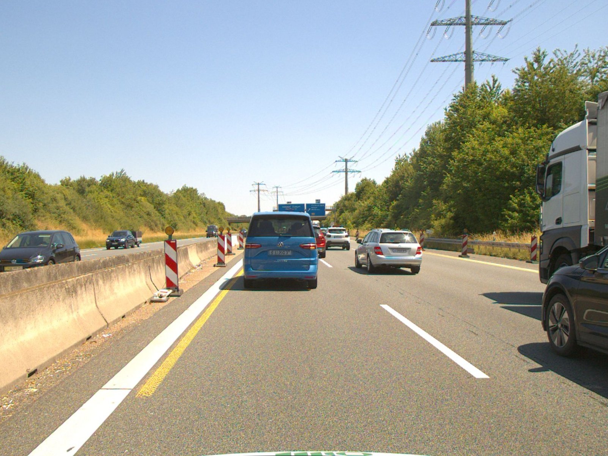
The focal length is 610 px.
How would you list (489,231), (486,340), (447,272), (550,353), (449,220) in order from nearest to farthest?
(550,353) < (486,340) < (447,272) < (489,231) < (449,220)

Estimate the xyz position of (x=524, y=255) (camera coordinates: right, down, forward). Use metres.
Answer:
(11.25, 1.35, 31.51)

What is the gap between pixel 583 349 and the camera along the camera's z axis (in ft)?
23.3

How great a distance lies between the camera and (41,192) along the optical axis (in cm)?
7439

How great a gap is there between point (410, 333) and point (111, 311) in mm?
4640

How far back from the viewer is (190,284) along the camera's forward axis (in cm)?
1650

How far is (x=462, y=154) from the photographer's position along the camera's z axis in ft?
172

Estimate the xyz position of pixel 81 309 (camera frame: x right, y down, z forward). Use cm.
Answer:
(-305, 106, 836)

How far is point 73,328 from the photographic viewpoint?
7611mm

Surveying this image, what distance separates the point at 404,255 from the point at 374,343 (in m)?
12.2

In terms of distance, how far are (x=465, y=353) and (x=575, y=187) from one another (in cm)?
724

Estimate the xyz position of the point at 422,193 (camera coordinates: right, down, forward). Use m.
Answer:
(13.86, -3.89, 71.91)

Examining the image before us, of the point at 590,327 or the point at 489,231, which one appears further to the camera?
the point at 489,231

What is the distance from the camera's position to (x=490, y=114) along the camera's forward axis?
198ft

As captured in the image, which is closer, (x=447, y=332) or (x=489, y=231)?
(x=447, y=332)

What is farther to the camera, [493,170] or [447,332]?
[493,170]

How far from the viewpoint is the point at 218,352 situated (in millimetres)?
7595

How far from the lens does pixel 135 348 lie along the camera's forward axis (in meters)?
7.76

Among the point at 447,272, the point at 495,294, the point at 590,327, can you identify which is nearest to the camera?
the point at 590,327

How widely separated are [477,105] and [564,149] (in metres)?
54.4

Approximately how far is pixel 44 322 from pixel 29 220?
58818 mm

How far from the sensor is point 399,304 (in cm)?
1234

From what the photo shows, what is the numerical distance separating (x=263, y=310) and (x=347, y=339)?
316 cm
